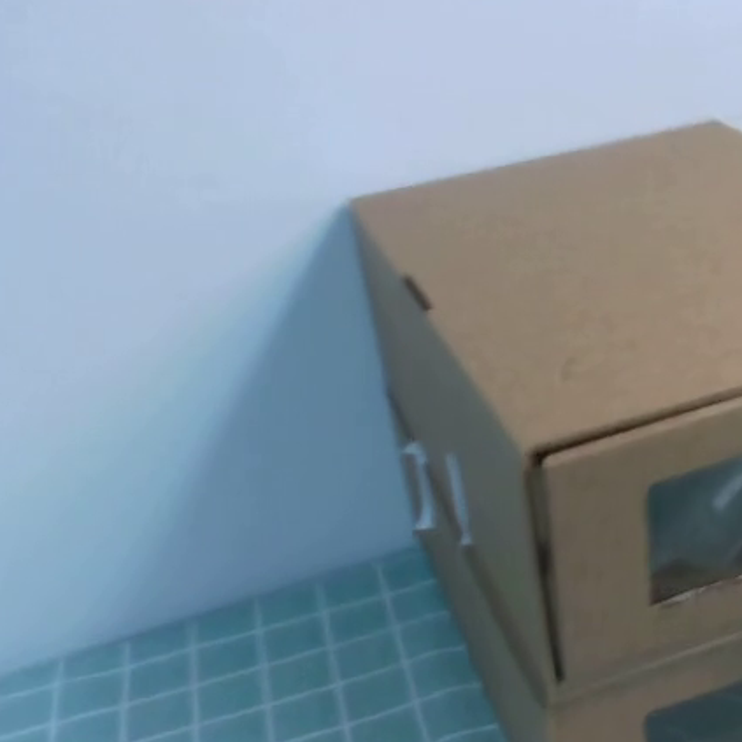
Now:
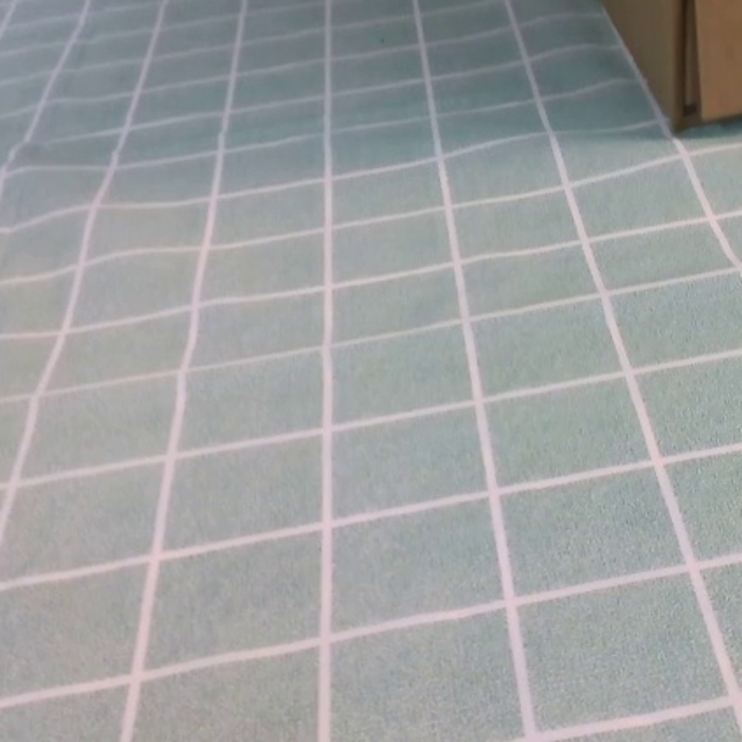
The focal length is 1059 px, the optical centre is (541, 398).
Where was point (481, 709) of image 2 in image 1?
out of view
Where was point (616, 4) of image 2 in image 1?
[507, 738]
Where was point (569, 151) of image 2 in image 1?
out of view
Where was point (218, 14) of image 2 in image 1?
[173, 726]
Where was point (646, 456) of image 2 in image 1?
out of view
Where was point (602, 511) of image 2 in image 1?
out of view
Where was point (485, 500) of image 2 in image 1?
out of view
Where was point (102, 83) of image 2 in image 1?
out of view
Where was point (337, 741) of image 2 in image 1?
out of view
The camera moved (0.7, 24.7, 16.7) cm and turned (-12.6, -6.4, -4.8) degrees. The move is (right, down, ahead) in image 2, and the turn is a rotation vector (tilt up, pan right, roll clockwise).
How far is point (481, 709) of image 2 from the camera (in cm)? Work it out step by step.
Same point in image 1: out of view, so can't triangulate
Depth ≈ 24.9 cm
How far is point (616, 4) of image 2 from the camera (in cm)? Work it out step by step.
Same point in image 1: (507, 738)
Lens distortion: small
Corrected for the turn = (507, 738) rotated by (12.6, 6.4, 4.8) degrees = (607, 496)
Parallax in y = 496 − 4 = 492 px
Pixels from centre = 496 − 398 = 98 px
Depth = (focal length × move down − pixels from centre × move ahead) ÷ parallax = (1059 × 24.7 − 98 × 16.7) ÷ 492 = (26157.3 − 1636.6) ÷ 492 = 24520.7 ÷ 492 = 49.8 cm
